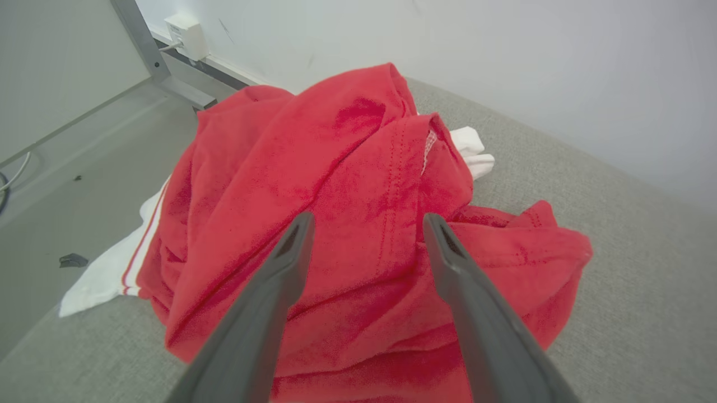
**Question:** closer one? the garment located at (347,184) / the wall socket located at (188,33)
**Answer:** The garment

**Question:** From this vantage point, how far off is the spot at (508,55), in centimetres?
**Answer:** 36.0 centimetres

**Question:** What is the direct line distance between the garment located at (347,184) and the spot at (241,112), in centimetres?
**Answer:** 8.8 centimetres

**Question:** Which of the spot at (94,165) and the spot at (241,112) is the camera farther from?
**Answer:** The spot at (94,165)

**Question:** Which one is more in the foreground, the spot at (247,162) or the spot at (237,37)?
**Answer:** The spot at (247,162)

